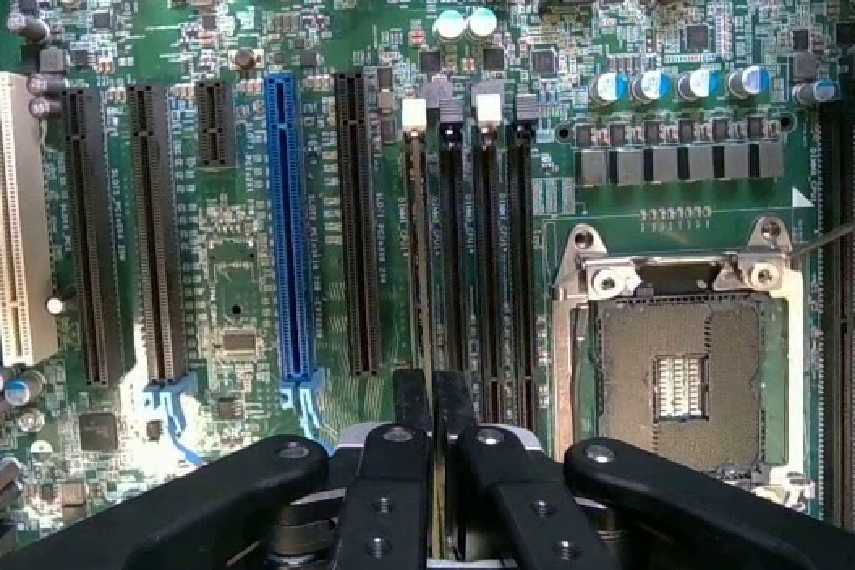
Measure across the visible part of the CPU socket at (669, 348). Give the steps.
Real size: about 7.8 cm
Endpoints: (552, 348), (805, 348)
Size in the image = 805 - 552 = 253 px
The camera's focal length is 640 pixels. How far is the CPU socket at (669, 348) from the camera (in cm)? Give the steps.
Depth = focal length * real size / size in the image = 640 * 7.8 / 253 = 19.7 cm
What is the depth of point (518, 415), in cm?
19.6
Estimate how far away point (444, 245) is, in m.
0.194
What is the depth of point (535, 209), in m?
0.195
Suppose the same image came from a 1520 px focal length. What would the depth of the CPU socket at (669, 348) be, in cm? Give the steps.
Depth = focal length * real size / size in the image = 1520 * 7.8 / 253 = 46.9 cm
